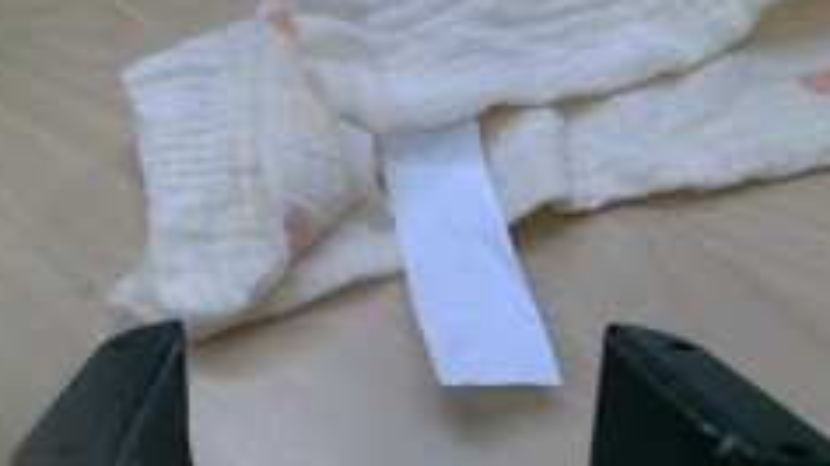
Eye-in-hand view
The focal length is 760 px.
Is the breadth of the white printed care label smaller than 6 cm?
Yes.

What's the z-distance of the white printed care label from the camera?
18 cm.

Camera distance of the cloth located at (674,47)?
24 cm.

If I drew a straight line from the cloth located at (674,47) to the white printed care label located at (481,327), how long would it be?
13 cm.

